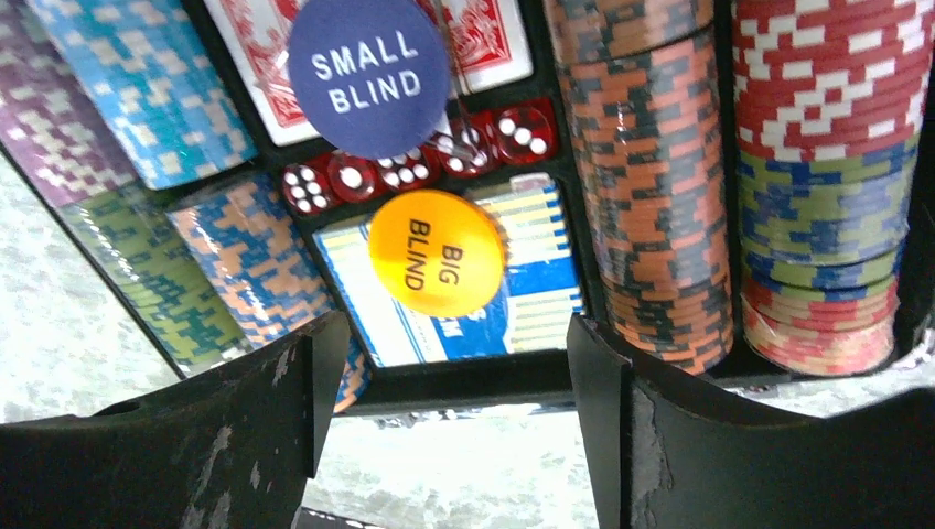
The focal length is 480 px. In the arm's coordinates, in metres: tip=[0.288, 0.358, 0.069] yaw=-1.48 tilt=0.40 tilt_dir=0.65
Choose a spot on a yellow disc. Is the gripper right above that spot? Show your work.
Yellow disc: at (437, 243)
Spot straight below the gripper: (472, 286)
Gap right in the picture ≈ -0.012 m
Gap up in the picture ≈ 0.016 m
Picture right, in the arm's axes = (cos(yaw), sin(yaw)) = (cos(-1.48), sin(-1.48)) = (0.091, -0.996)
Picture up, in the arm's axes = (-sin(yaw), cos(yaw)) = (0.996, 0.091)
Move = gap right × picture right + gap up × picture up = -0.012 × (0.091, -0.996) + 0.016 × (0.996, 0.091) = (0.015, 0.013) m
New position = tip + move = (0.288, 0.358) + (0.015, 0.013) = (0.303, 0.371) m
Distance to move = √(0.015² + 0.013²) = 0.01985 m
Lined up (within 0.02 m)? 0.01985 < 0.02, so yes
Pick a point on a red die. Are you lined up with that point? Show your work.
Red die: at (524, 126)
Spot straight below the gripper: (472, 286)
Gap right in the picture ≈ 0.014 m
Gap up in the picture ≈ 0.054 m
Picture right, in the arm's axes = (cos(yaw), sin(yaw)) = (cos(-1.48), sin(-1.48)) = (0.091, -0.996)
Picture up, in the arm's axes = (-sin(yaw), cos(yaw)) = (0.996, 0.091)
Move = gap right × picture right + gap up × picture up = 0.014 × (0.091, -0.996) + 0.054 × (0.996, 0.091) = (0.055, -0.009) m
New position = tip + move = (0.288, 0.358) + (0.055, -0.009) = (0.343, 0.349) m
Distance to move = √(0.055² + (-0.009)²) = 0.056 m
Lined up (within 0.02 m)? 0.056 ≥ 0.02, so no
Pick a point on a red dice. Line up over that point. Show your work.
Red dice: at (355, 181)
Spot straight below the gripper: (472, 286)
Gap right in the picture ≈ -0.041 m
Gap up in the picture ≈ 0.034 m
Picture right, in the arm's axes = (cos(yaw), sin(yaw)) = (cos(-1.48), sin(-1.48)) = (0.091, -0.996)
Picture up, in the arm's axes = (-sin(yaw), cos(yaw)) = (0.996, 0.091)
Move = gap right × picture right + gap up × picture up = -0.041 × (0.091, -0.996) + 0.034 × (0.996, 0.091) = (0.030, 0.044) m
New position = tip + move = (0.288, 0.358) + (0.030, 0.044) = (0.318, 0.402) m
Distance to move = √(0.030² + 0.044²) = 0.053 m
Lined up to begin with (within 0.02 m)? 0.053 ≥ 0.02, so no
